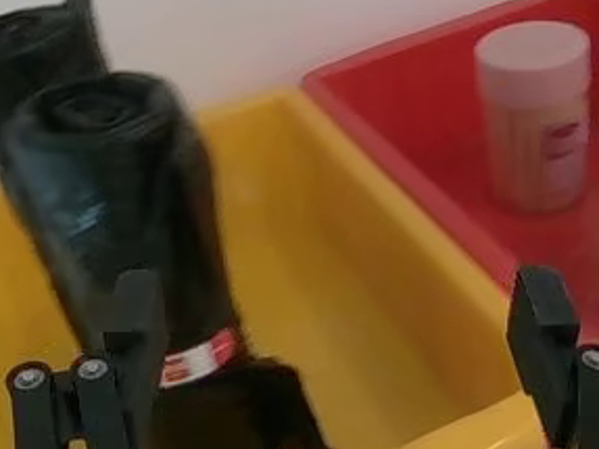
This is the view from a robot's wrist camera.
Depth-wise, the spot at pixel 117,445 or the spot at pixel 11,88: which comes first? spot at pixel 117,445
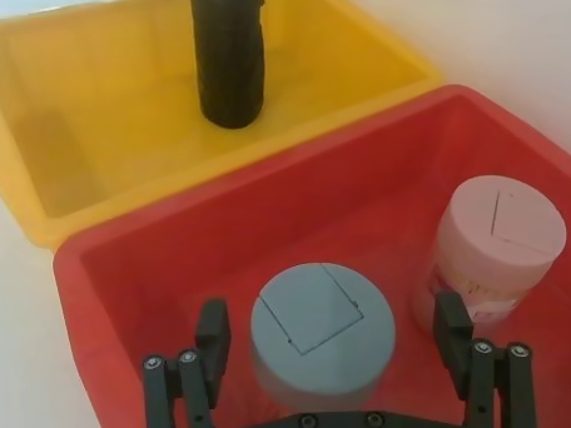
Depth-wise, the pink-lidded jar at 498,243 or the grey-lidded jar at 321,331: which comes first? grey-lidded jar
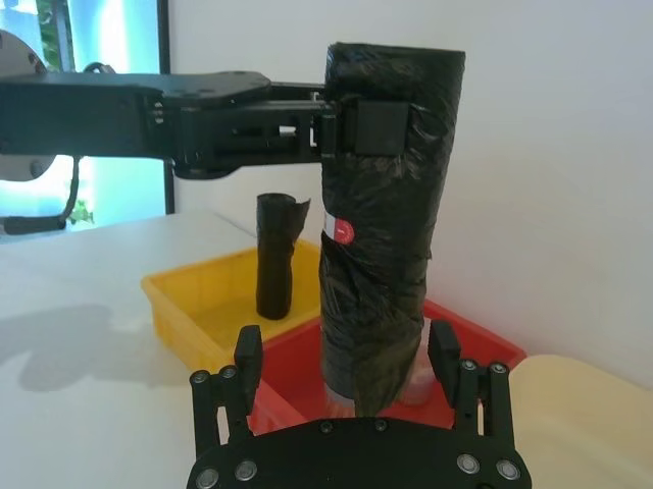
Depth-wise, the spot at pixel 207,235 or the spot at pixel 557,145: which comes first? spot at pixel 557,145
